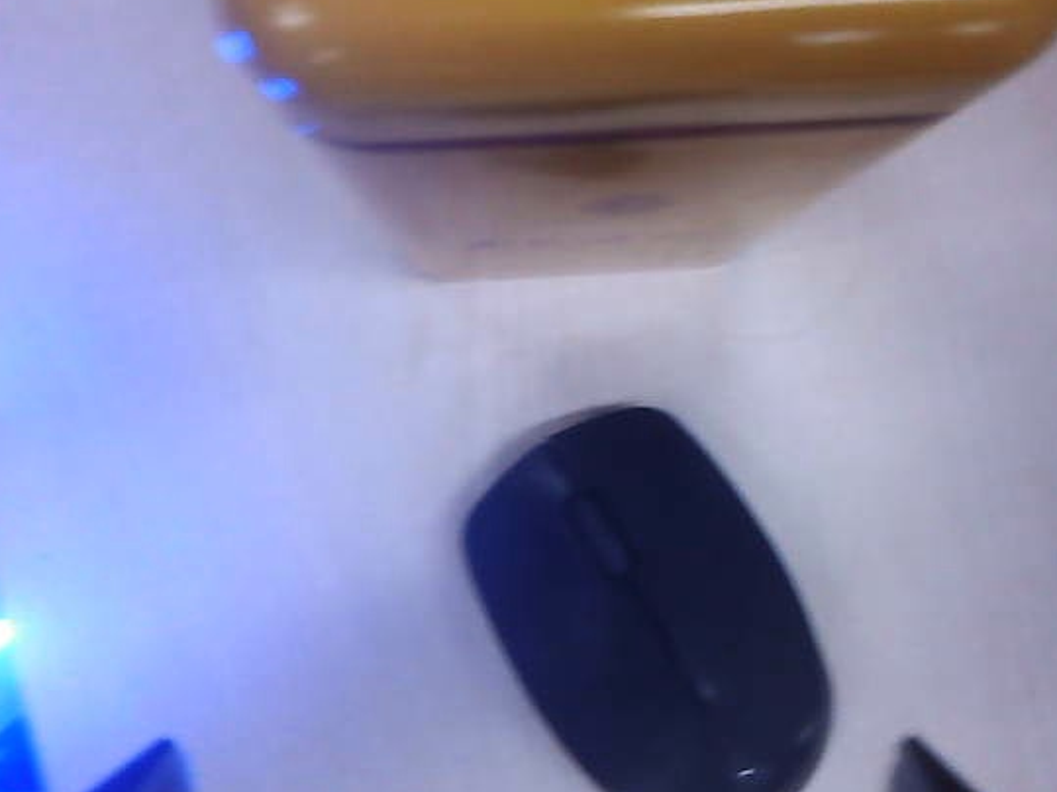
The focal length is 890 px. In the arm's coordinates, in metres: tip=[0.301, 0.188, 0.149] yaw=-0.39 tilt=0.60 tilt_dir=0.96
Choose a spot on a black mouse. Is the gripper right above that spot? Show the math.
Black mouse: pixel (640, 598)
Where the gripper would land: (520, 593)
Gap right in the image: about 0.025 m
Gap up in the image: about 0.000 m
Image right, in the arm's axes = (cos(yaw), sin(yaw)) = (cos(-0.39), sin(-0.39)) = (0.925, -0.380)
Image up, in the arm's axes = (-sin(yaw), cos(yaw)) = (0.380, 0.925)
Move = gap right * image right + gap up * image up = 0.025 * (0.925, -0.380) + 0.000 * (0.380, 0.925) = (0.023, -0.010) m
Target = tip + move = (0.301, 0.188) + (0.023, -0.010) = (0.324, 0.178) m
Length of the move = sqrt(0.023^2 + (-0.010)^2) = 0.025 m
Lined up (within 0.02 m)? 0.025 >= 0.02, so no
